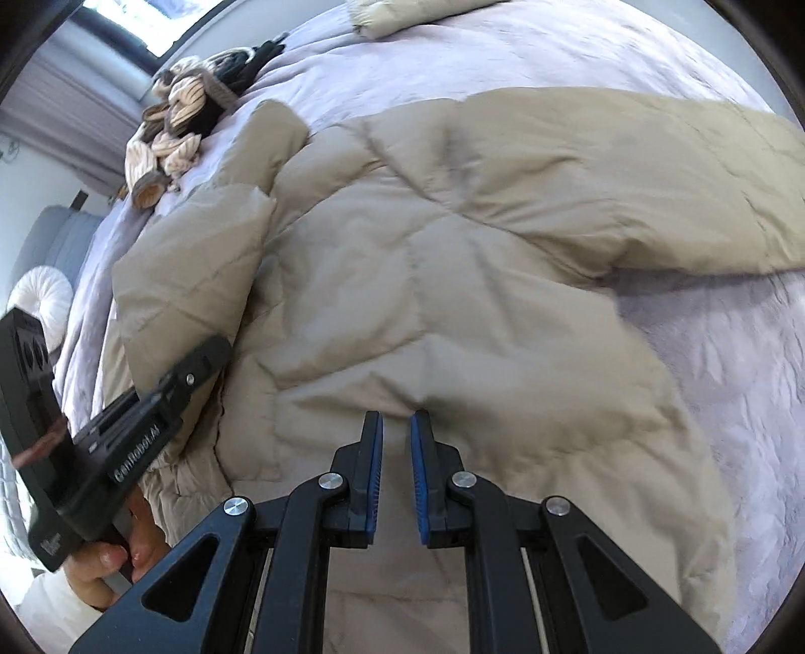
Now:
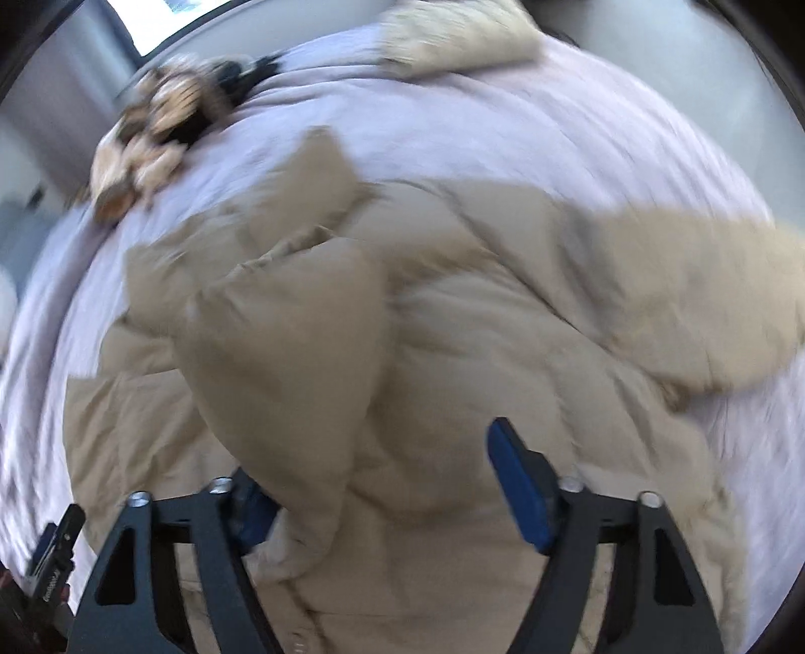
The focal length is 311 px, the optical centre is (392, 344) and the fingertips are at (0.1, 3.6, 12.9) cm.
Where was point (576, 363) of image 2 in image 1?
[431, 234]
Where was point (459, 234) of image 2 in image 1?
[356, 152]
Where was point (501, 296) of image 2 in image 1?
[378, 191]
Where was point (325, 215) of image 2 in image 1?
[270, 165]
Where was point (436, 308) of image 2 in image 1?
[324, 212]
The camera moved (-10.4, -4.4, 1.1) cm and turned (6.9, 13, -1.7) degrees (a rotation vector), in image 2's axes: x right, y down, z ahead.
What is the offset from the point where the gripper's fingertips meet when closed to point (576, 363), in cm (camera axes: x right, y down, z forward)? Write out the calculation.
Same point in image 1: (431, 234)
Lens distortion: too large to triangulate
Depth by eye ≈ 13.4 cm
Right of the camera ≈ 9.1 cm
Down from the camera ≈ 1.0 cm
Offset = (right, down, depth) - fingertips = (9.1, 1.0, 13.4) - (0.1, 3.6, 12.9) = (9.0, -2.6, 0.5) cm
Is that point where the fingertips would close? no
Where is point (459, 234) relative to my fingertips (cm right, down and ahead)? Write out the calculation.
Same point in image 1: (356, 152)
Lens distortion: large, but it has little effect on this depth
With the camera's turn undone = (356, 152) rotated by (-6.9, -13, 1.7) degrees = (291, 191)
Disparity in x = 291 - 459 = -168 px
Pixels from centre = 291 - 392 = -101 px
Depth = (focal length * move right - pixels from centre * move ahead) / disparity = (311 * (-10.4) - (-101) * 1.1) / (-168) = (-3234.4 - (-111.1)) / (-168) = -3123.3 / (-168) = 18.6 cm
Right of the camera ≈ 4.3 cm
Down from the camera ≈ -7.0 cm
Offset = (right, down, depth) - fingertips = (4.3, -7.0, 18.6) - (0.1, 3.6, 12.9) = (4.2, -10.6, 5.7) cm
Is that point where the fingertips would close? no
